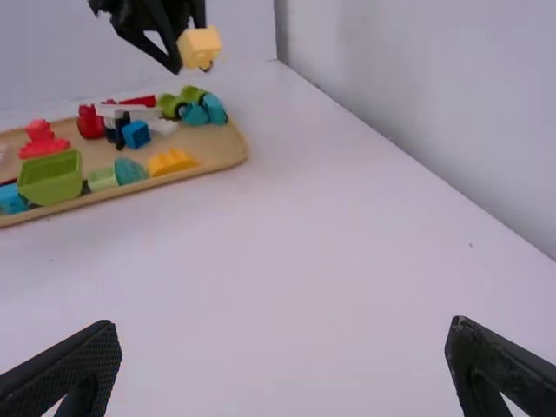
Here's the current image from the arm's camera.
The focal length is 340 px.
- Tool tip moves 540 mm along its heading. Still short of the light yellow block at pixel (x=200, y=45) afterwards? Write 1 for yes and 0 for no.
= 0
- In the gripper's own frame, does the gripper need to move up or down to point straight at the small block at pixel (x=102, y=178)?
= down
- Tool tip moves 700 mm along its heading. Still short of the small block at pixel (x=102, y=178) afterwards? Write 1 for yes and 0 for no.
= 0
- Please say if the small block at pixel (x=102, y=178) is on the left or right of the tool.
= left
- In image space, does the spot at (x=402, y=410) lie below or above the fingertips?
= below
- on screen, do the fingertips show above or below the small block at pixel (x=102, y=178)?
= below
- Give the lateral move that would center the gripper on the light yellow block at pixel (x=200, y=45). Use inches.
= 2.8 to the left
